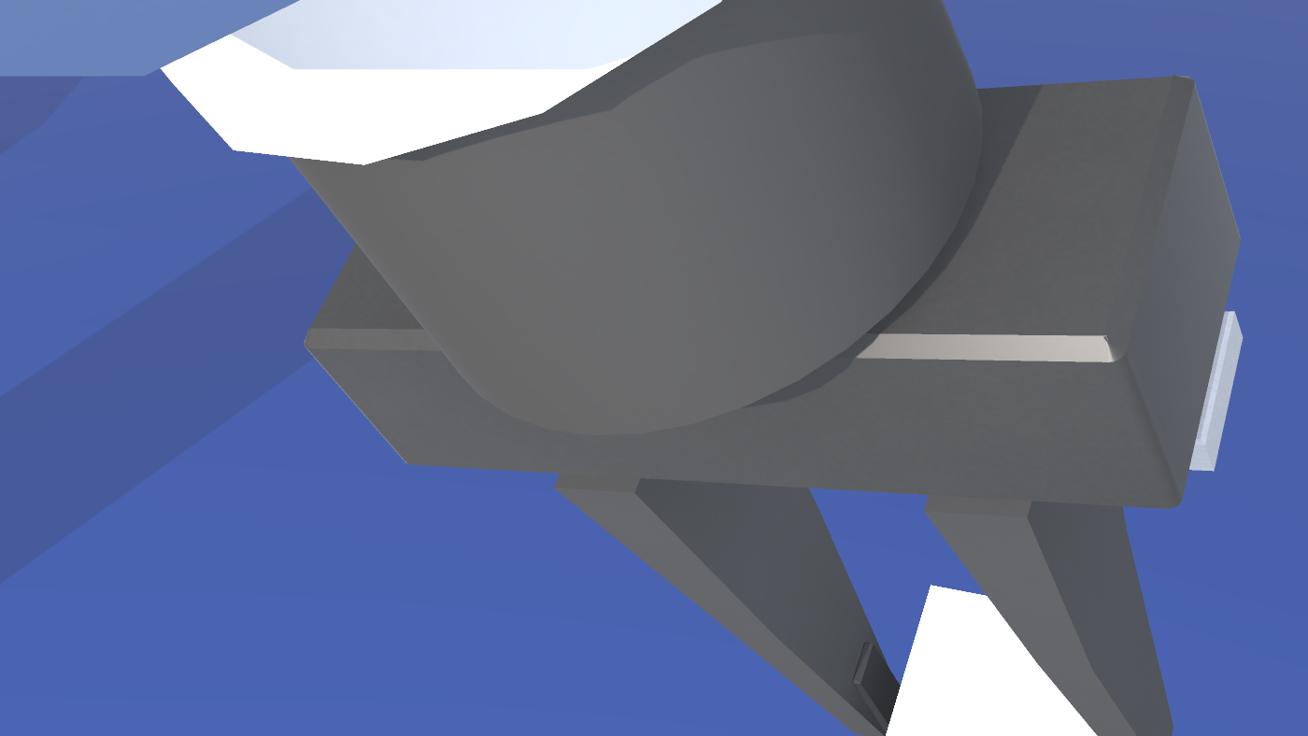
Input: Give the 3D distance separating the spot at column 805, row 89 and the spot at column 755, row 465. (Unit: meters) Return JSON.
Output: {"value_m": 0.063}
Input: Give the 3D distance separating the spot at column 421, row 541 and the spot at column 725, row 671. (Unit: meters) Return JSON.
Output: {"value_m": 0.142}
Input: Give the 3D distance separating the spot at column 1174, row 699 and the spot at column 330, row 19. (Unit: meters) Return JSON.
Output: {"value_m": 0.585}
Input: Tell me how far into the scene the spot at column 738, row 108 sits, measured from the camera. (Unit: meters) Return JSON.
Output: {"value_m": 0.170}
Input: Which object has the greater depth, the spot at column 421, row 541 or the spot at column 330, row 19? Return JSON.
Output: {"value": "spot at column 421, row 541"}
